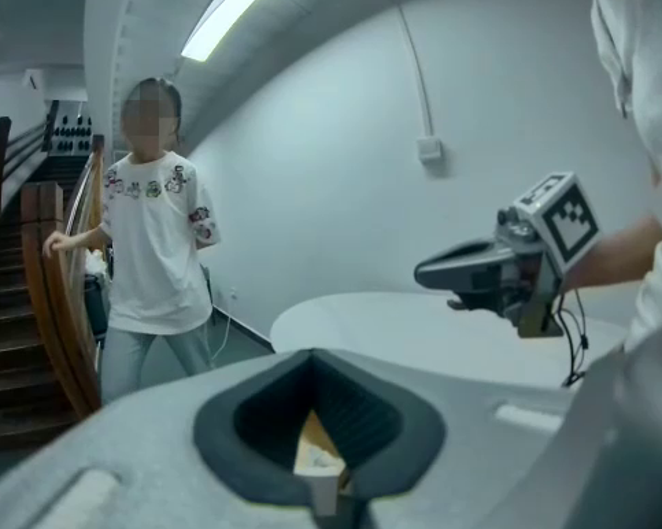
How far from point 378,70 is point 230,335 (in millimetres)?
2235

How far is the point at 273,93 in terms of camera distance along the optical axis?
3.651 ft

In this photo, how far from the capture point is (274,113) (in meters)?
1.138

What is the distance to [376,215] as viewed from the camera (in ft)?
2.975

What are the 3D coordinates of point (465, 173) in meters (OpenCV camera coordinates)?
(0.504, -0.323, 0.669)

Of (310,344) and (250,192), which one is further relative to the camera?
(250,192)

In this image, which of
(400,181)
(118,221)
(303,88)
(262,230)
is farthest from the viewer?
(262,230)

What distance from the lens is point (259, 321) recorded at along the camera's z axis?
5.316 ft

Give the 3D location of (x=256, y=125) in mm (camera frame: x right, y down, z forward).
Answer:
(-520, -1028, 1260)

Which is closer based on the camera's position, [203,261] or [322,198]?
[322,198]

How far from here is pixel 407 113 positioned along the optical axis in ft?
2.375

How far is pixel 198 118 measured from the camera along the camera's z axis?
1.846 meters

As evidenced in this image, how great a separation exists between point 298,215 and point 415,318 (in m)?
0.841

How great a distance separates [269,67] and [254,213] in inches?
44.15

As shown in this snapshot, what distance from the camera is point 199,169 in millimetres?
1949

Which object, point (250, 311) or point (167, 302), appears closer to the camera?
point (167, 302)

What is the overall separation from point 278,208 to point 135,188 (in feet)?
2.788

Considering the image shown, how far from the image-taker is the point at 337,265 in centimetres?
107.2

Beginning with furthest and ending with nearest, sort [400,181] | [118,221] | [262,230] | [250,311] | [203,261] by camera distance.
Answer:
[203,261] → [250,311] → [262,230] → [400,181] → [118,221]

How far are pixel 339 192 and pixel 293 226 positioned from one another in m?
0.369

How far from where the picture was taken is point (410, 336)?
55.0cm

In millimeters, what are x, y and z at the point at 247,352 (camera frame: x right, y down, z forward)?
(-673, 748, 1563)

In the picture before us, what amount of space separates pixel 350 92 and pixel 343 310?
3.316 ft
